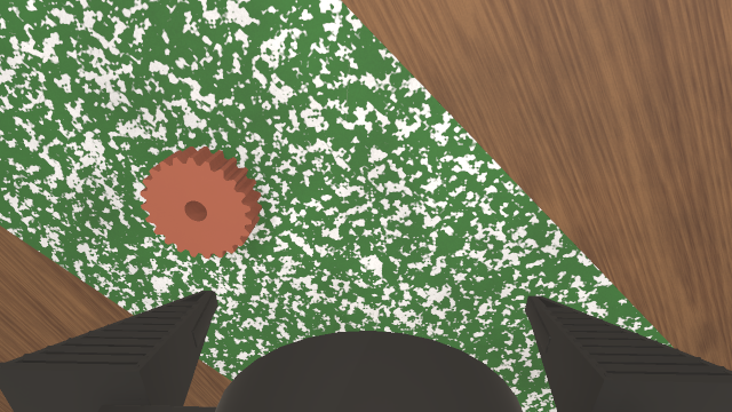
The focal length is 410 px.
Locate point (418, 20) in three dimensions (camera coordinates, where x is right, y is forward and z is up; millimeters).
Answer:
(21, 167, 75)

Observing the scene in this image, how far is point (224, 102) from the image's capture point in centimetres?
18.9

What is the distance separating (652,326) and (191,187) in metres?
0.25

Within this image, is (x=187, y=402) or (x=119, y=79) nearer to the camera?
(x=119, y=79)

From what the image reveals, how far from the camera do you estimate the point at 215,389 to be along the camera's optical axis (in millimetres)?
280

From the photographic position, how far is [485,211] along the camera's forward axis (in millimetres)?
202

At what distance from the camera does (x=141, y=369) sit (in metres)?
0.10

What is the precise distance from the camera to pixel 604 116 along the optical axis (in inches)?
6.96

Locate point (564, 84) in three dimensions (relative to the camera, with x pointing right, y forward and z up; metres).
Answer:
(0.083, 0.173, 0.051)

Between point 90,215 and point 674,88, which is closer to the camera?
point 674,88

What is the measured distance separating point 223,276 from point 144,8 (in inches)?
5.41

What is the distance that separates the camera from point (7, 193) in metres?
0.22

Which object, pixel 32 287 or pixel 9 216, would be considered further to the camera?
pixel 32 287

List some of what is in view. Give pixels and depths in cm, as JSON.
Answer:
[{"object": "gear", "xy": [207, 188], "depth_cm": 19.2}]

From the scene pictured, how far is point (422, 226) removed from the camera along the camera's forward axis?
0.21m

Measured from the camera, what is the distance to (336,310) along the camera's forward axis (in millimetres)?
239

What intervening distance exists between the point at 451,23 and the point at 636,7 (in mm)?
69

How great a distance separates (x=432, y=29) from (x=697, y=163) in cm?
13.0
